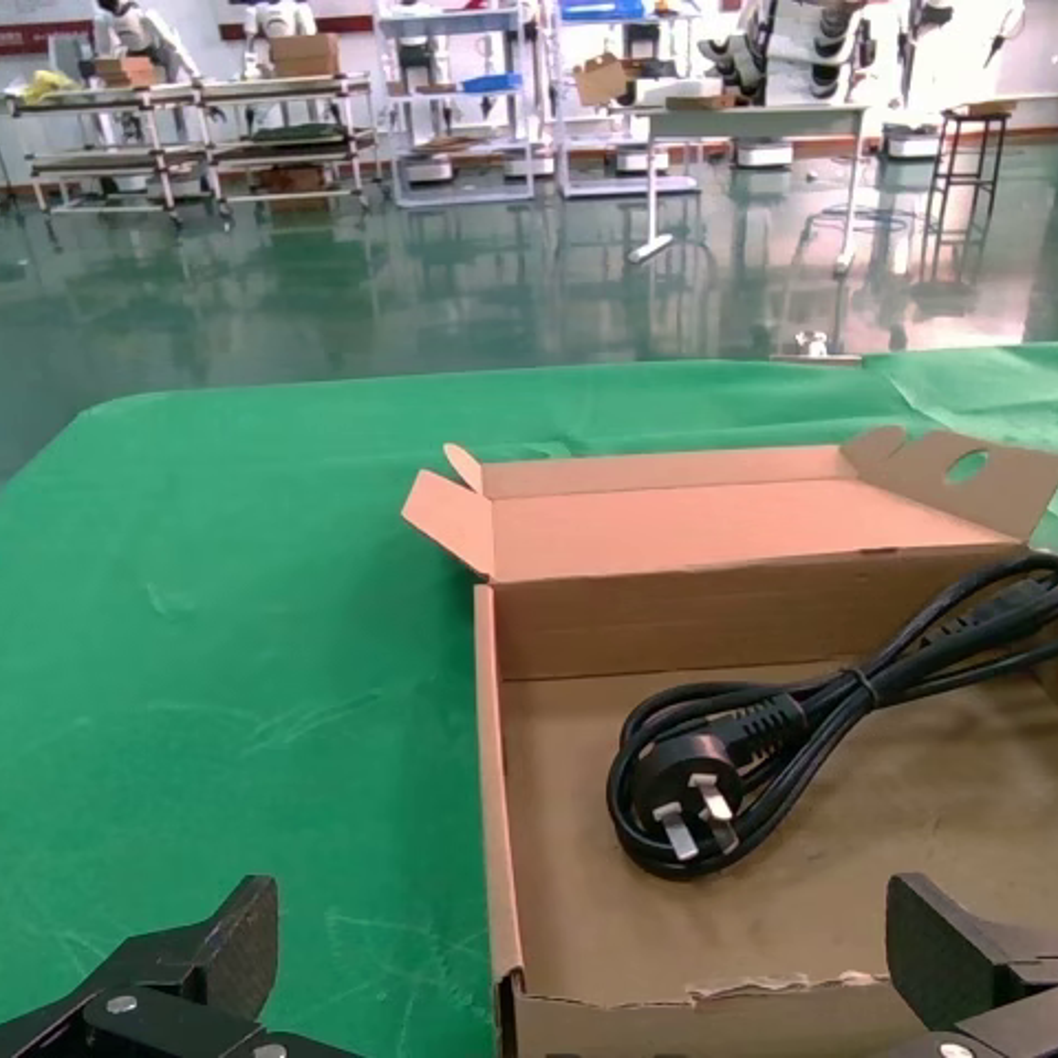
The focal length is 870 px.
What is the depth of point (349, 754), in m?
0.348
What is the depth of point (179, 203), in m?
5.103
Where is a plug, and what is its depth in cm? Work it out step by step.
Location: (684, 776)
Edges: (636, 808), (741, 785)
Span in pixels = sqrt((741 - 636)^2 + (808 - 785)^2) = 107 px
Physical span: about 3.6 cm
Distance from the camera = focal length * physical span / span in pixels = 870 * 3.6 / 107 = 29.3 cm
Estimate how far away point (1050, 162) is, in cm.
507.7
